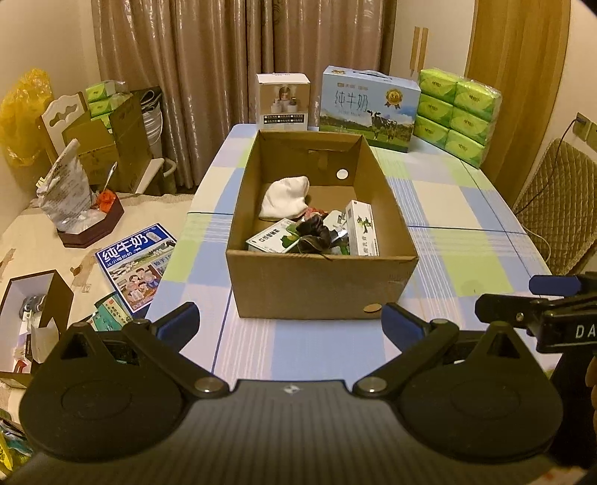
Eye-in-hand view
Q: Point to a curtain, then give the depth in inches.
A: 224,56, 51.2 in
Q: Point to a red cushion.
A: can't see any red cushion
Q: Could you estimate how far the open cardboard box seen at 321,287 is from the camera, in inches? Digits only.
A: 12.4
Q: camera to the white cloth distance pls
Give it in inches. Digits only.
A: 20.3
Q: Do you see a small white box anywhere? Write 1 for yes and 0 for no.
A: 1
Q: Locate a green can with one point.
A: not in the image
